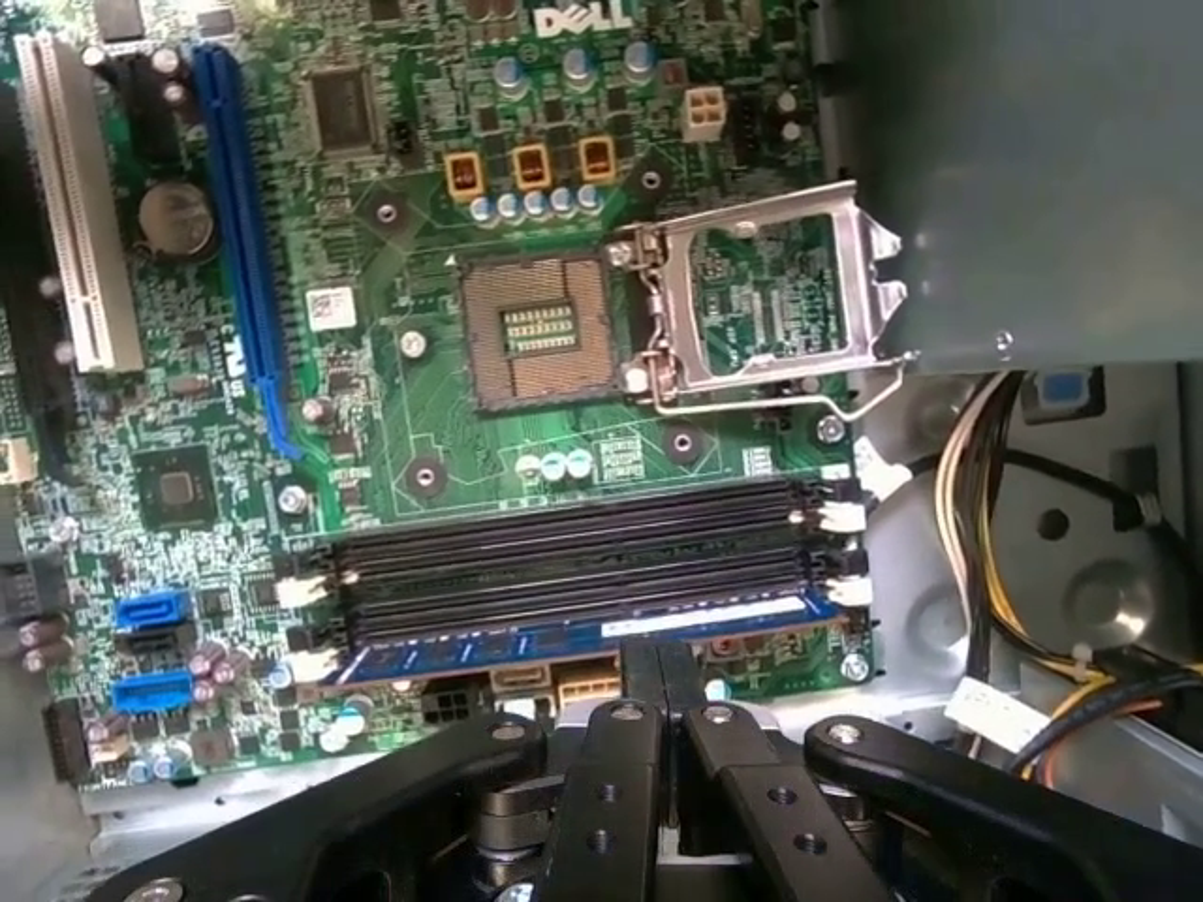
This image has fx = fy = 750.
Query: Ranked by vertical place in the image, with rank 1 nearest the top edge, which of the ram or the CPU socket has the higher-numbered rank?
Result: The ram
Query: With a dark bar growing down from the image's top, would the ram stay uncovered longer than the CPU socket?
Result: Yes
